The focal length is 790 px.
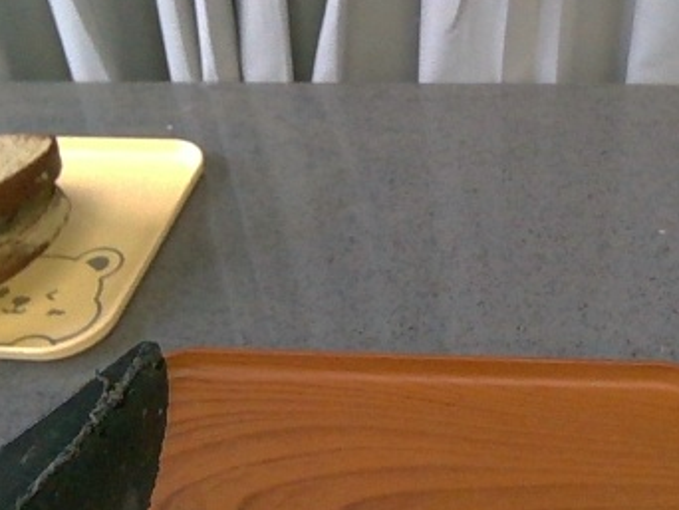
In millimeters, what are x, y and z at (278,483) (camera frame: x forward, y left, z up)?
(375, 27, -103)

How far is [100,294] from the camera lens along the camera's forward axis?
0.49 meters

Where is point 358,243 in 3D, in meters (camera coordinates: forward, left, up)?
(0.515, -0.013, 0.008)

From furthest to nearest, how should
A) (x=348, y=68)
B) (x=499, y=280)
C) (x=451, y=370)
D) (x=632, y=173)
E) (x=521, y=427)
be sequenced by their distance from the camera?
(x=348, y=68), (x=632, y=173), (x=499, y=280), (x=451, y=370), (x=521, y=427)

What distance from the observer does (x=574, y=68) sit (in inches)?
26.36

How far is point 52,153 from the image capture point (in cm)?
50.7

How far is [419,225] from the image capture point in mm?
525

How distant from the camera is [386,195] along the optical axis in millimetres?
556

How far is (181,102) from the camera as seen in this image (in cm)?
69.5

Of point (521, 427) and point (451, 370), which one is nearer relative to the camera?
point (521, 427)

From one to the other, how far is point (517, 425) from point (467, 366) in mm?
43

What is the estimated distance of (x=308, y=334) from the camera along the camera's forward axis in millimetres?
452

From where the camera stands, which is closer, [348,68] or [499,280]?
[499,280]

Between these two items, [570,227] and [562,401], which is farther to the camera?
[570,227]

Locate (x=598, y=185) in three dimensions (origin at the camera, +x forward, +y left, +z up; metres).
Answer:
(0.542, -0.183, 0.049)

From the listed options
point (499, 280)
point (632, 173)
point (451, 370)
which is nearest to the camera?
point (451, 370)

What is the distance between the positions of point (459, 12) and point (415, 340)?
31.8 cm

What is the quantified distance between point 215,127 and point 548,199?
279mm

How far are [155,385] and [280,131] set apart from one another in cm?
55.3

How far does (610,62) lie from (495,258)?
0.940ft

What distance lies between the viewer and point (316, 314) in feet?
1.53

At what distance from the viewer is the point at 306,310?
0.47 metres

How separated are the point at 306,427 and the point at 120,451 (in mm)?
314
